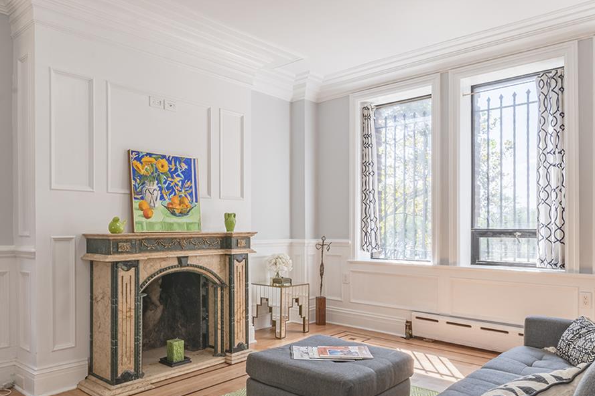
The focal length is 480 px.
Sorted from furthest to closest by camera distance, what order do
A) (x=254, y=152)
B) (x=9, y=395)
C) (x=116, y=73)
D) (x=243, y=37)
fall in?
(x=254, y=152)
(x=243, y=37)
(x=116, y=73)
(x=9, y=395)

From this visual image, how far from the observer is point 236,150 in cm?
475

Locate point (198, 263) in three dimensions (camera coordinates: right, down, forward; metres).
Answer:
(-0.85, 0.57, 3.96)

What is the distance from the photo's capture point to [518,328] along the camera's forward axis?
430 cm

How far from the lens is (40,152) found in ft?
10.8

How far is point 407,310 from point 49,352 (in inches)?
135

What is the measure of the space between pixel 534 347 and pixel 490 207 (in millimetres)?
1917

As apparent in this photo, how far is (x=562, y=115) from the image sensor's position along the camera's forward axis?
4.35 metres

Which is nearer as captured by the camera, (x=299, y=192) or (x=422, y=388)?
(x=422, y=388)

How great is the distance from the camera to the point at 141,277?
353 cm

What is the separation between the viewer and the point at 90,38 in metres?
3.63

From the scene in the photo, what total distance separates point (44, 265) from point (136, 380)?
1.06 m

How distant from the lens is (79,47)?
11.7ft

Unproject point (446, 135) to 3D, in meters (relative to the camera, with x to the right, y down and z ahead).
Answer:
(1.47, -0.60, 4.95)

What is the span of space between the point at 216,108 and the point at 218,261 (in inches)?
57.8

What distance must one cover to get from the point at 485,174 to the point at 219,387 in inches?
128

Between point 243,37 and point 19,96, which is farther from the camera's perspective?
point 243,37

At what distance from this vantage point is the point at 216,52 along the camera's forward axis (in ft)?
14.9

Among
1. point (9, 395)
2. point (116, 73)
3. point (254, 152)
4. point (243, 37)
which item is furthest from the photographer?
point (254, 152)

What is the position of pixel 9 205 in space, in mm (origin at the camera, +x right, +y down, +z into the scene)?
(-2160, 64, 3432)

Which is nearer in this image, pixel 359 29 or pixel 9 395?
pixel 9 395

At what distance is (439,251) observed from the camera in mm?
4893

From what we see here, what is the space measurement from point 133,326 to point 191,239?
0.87 metres
